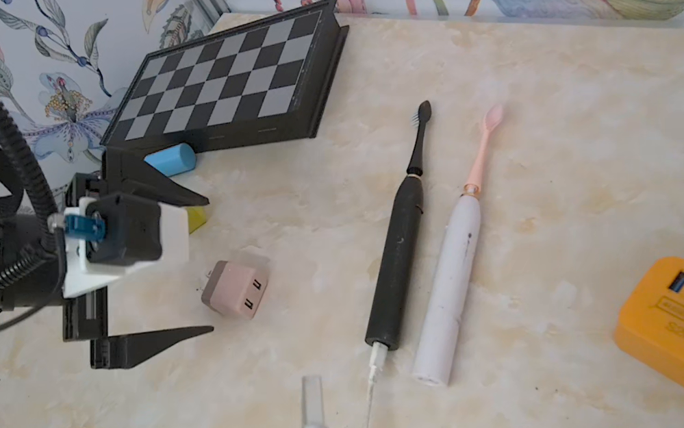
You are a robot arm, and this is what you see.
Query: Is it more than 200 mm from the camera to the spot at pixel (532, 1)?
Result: Yes.
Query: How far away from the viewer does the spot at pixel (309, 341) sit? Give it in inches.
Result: It's 14.2 in away.
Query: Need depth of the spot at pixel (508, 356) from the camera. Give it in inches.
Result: Around 11.7 in.
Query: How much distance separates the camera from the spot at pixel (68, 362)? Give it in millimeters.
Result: The depth is 466 mm.
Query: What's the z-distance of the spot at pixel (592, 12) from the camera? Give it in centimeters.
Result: Roughly 44.9 cm from the viewpoint.
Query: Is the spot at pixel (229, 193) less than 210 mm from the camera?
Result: No.
